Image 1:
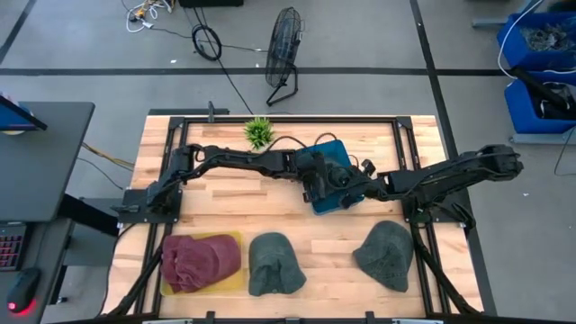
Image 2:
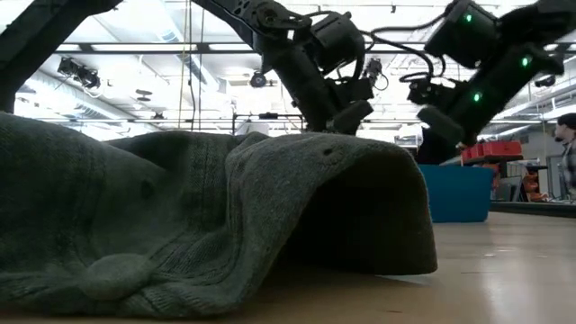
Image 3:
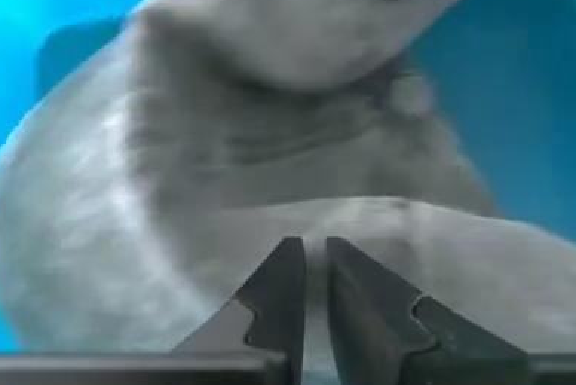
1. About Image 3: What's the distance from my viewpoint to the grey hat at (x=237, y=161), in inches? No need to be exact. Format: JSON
{"value_in": 7}
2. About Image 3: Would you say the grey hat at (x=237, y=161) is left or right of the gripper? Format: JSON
{"value": "left"}
